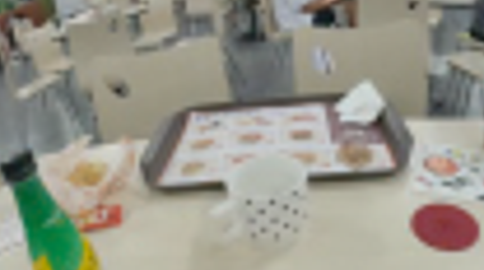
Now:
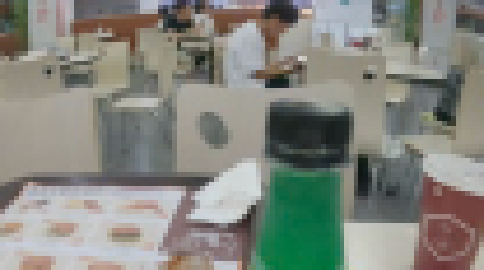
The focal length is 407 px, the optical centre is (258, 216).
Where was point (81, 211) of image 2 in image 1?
[255, 125]
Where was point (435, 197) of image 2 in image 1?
out of view
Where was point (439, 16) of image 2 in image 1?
out of view
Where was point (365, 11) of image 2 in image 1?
out of view
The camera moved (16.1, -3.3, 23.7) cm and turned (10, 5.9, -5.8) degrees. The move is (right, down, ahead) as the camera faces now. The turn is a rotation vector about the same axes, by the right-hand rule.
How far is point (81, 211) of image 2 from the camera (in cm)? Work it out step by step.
Match in image 1: (255, 125)
Lens distortion: too large to triangulate
Depth by eye: about 49.4 cm
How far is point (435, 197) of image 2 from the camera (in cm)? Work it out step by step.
Match in image 1: out of view, so can't triangulate
Depth by eye: about 34.7 cm
